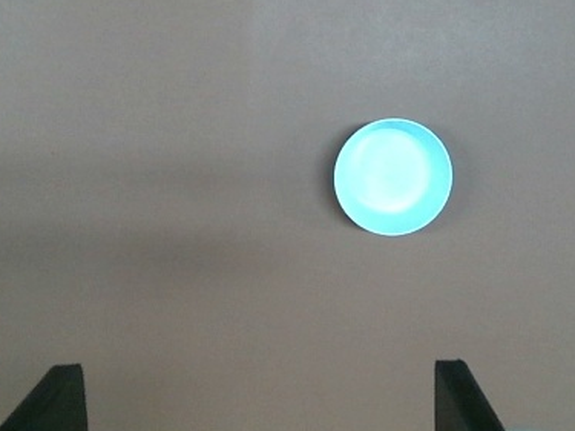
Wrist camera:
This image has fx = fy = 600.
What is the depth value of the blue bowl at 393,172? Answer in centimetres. 63.9 centimetres
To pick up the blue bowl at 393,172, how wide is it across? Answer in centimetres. 12.1 centimetres
